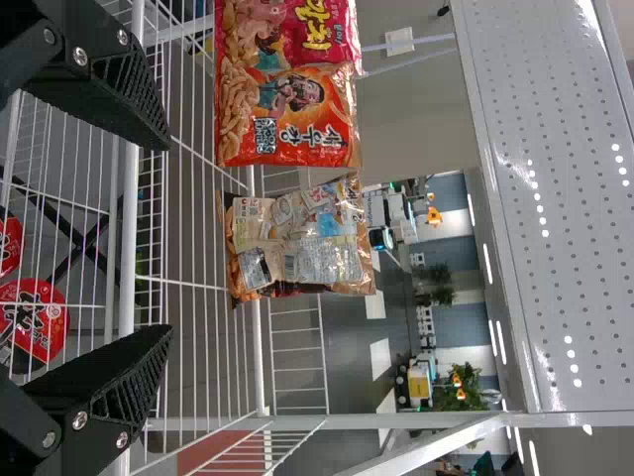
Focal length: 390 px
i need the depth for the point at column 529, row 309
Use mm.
About 471 mm.
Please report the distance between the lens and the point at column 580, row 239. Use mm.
The camera is 472 mm from the point at column 580, row 239.
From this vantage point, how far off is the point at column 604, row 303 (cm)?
Roughly 45.3 cm from the viewpoint.
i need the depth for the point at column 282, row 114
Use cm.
Depth: 55.1 cm.
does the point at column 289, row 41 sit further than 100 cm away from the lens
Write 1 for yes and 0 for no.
0
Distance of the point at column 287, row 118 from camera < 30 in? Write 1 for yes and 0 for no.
1
